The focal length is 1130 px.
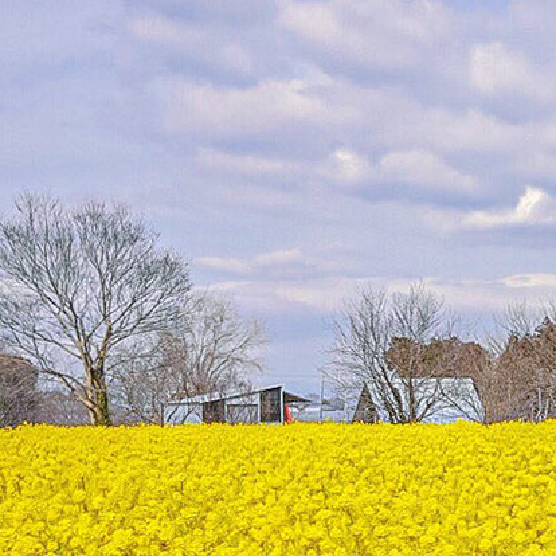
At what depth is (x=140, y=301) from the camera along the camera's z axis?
179ft

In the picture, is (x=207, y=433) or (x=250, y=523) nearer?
(x=250, y=523)

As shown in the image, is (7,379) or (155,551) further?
(7,379)

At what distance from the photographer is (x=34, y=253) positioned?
179 ft

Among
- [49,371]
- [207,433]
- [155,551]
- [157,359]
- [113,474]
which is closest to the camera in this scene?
[155,551]

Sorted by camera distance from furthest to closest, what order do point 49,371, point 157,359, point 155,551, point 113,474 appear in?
point 157,359 > point 49,371 > point 113,474 > point 155,551

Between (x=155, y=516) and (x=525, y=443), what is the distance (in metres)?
7.46

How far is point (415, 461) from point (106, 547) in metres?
6.93

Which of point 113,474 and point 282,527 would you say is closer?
point 282,527

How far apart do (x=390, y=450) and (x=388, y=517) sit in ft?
22.7

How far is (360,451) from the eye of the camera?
49.8 feet

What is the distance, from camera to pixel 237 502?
392 inches

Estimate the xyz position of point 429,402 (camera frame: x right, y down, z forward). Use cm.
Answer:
(803, 660, 5944)

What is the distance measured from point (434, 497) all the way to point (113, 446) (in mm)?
10968

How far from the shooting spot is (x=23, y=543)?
7419mm

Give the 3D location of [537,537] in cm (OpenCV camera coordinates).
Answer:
(193, 193, 815)

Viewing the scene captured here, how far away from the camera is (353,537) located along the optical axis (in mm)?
8596

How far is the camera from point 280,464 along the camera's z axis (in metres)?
13.6

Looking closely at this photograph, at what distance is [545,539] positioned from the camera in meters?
7.81

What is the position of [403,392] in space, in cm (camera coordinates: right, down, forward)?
(673, 616, 6008)

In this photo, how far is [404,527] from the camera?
820 cm

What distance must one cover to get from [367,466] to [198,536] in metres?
5.18

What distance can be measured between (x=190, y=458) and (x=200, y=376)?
181 feet
